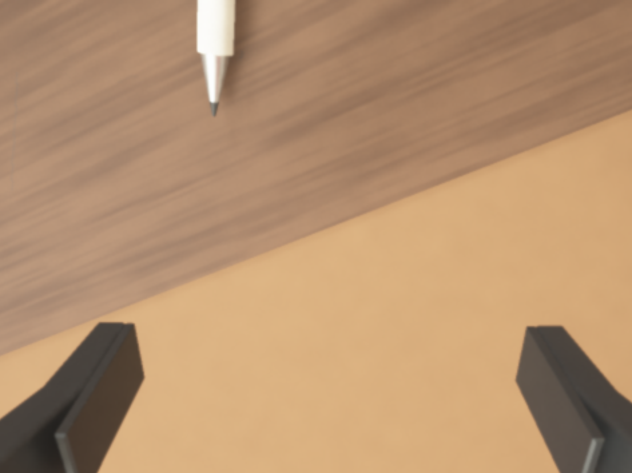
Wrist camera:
Euclidean distance, fingertips → the point at (99,257)? Give it in meters. No need to be exact.
0.11 m
distance camera the point at (338,217)
Give it in meters. No need to be exact.
0.19 m
Quick check: fingertips to the point at (473,281), along the approach axis, how far? Give it in meters. No need to be exact.
0.06 m
The point at (473,281): left or right of the hand?
right
Horizontal and vertical move so the jaws point at the point at (338,217)? Give it in meters. No need to be exact.
0.00 m to the right, then 0.01 m up
